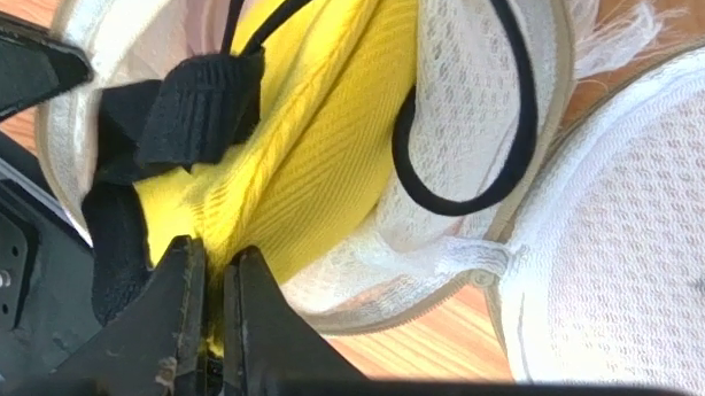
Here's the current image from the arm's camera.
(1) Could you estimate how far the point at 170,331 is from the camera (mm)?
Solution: 95 millimetres
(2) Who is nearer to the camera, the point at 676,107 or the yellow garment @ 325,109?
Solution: The yellow garment @ 325,109
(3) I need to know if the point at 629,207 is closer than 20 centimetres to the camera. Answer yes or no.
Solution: No
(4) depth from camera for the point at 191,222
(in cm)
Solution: 14.0 centimetres
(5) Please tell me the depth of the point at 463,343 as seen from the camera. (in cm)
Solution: 28.1 centimetres
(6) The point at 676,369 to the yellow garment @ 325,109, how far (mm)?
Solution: 151 millimetres
